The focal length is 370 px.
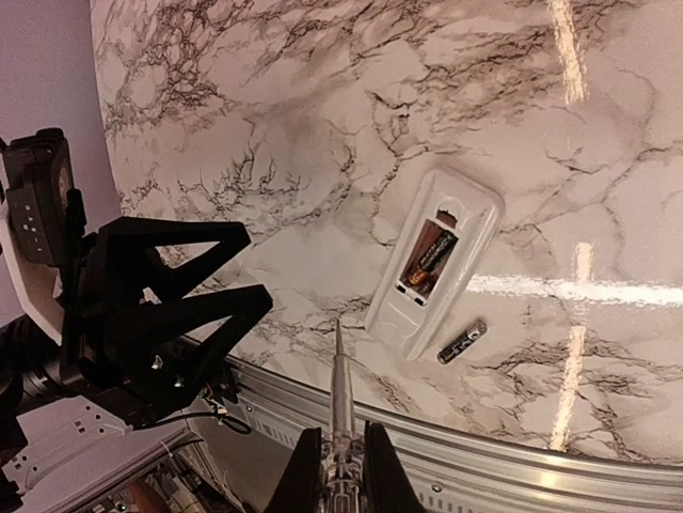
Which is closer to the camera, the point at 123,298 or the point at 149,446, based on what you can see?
the point at 123,298

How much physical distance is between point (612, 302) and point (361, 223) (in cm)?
16.9

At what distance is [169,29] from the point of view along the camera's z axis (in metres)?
0.324

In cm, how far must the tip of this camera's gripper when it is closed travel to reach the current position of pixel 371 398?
22.7

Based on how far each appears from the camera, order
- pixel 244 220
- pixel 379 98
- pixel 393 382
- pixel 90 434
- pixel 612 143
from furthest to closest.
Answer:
pixel 90 434
pixel 244 220
pixel 393 382
pixel 379 98
pixel 612 143

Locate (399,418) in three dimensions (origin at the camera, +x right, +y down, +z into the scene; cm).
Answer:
(5.7, 14.1, 29.2)

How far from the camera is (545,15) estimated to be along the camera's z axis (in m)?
0.136

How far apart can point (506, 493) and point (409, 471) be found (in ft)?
0.322

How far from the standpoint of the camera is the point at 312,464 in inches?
2.82

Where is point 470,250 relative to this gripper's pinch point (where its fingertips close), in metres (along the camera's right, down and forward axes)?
(0.071, -0.053, 0.095)

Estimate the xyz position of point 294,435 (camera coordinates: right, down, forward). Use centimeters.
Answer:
(-4.8, 22.5, 41.9)

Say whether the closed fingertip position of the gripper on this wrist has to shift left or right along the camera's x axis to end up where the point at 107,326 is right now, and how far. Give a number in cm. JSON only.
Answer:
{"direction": "left", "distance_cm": 10.0}

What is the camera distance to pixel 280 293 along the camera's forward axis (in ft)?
1.109

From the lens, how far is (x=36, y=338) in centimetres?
14.8

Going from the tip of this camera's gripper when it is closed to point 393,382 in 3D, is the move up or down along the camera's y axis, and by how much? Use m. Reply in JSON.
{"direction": "down", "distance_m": 0.052}

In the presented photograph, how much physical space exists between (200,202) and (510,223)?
31.1 centimetres

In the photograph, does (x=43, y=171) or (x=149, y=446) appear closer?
(x=43, y=171)

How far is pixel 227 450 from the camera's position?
611 mm

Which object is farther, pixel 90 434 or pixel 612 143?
pixel 90 434

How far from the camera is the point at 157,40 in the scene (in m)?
0.344

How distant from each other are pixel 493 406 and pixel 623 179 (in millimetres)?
173

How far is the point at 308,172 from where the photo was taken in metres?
0.268

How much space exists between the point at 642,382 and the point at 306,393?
30.8cm

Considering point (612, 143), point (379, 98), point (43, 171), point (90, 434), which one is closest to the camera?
point (43, 171)

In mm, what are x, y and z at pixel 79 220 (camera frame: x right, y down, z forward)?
(-123, -16, 149)

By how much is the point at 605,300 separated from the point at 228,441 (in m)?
0.628

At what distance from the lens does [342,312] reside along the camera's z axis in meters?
0.294
